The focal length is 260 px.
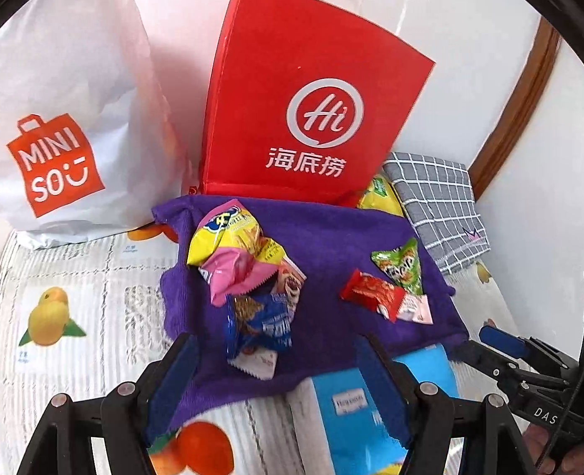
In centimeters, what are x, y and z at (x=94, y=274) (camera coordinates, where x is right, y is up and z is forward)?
(-20.3, -3.2, 20.5)

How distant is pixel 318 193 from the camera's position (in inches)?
13.07

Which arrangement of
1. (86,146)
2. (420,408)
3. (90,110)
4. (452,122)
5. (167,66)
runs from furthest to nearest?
(452,122)
(167,66)
(86,146)
(90,110)
(420,408)

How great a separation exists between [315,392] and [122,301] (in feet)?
0.625

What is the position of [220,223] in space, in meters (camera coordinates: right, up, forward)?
(-0.064, 0.014, 0.223)

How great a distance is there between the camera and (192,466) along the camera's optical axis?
124 millimetres

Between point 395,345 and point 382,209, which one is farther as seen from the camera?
point 382,209

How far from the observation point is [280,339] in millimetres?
196

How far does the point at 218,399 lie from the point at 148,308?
11.1cm

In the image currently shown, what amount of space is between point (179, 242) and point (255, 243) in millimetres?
77

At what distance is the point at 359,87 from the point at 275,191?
0.159 m

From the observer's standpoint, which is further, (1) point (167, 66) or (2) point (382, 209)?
(2) point (382, 209)

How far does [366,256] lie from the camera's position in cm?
34.2

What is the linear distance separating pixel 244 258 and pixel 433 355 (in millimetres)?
200

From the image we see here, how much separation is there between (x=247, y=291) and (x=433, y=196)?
0.405 metres

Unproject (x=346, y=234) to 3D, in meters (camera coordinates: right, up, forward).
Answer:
(0.078, 0.005, 0.359)

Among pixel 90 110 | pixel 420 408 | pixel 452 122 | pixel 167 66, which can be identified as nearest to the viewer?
pixel 420 408

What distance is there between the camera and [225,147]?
24.7cm

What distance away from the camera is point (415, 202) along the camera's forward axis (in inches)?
15.22

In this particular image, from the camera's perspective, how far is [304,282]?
28.1cm

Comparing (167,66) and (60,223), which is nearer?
(60,223)

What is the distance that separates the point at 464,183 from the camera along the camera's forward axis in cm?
52.9

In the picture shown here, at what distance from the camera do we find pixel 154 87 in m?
0.185
